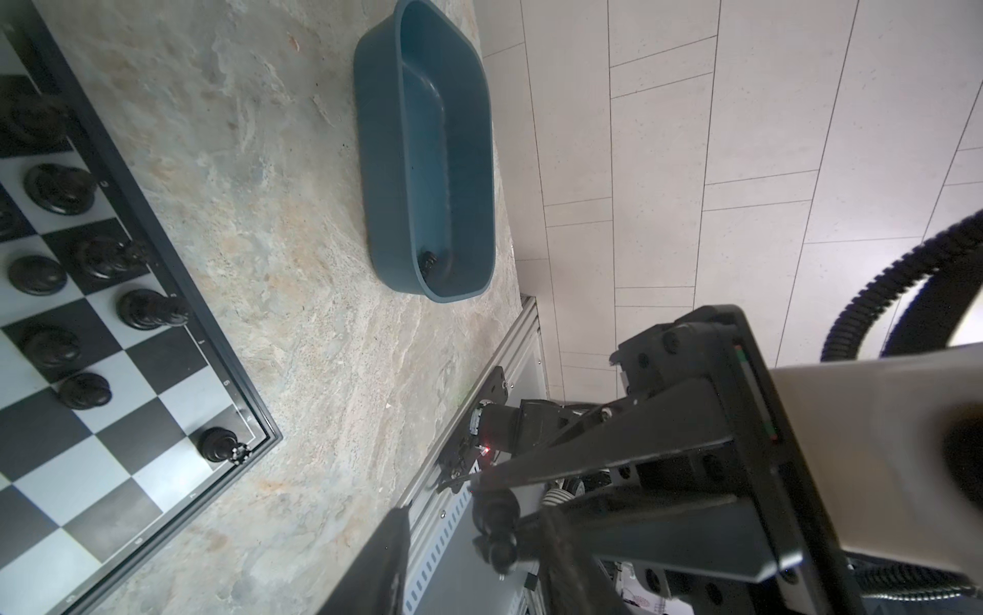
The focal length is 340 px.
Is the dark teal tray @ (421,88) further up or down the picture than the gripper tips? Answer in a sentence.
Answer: The dark teal tray @ (421,88) is further up in the picture.
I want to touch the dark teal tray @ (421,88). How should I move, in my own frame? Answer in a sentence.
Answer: That's 54 millimeters left, 141 millimeters up and 404 millimeters forward.
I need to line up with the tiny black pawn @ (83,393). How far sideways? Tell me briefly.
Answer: Probably 176 millimeters left.
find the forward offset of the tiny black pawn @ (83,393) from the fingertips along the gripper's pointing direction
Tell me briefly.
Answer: The tiny black pawn @ (83,393): 68 millimeters.
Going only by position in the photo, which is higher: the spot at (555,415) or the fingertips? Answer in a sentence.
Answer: In the photo, the spot at (555,415) appears higher than the fingertips.
